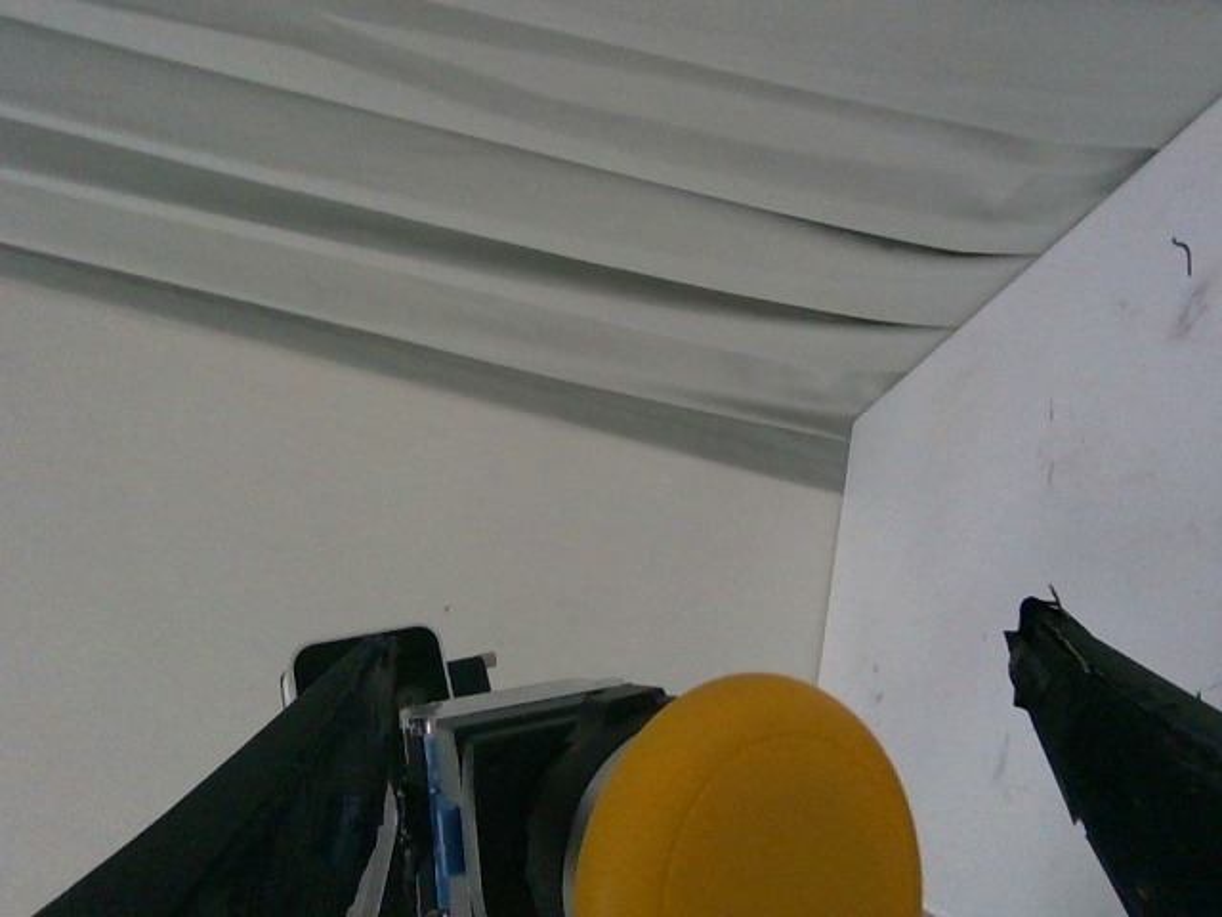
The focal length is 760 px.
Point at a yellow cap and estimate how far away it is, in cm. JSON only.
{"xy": [753, 801], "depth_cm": 7.4}
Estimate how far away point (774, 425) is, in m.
0.938
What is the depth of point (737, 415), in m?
0.941
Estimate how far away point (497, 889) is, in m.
0.109
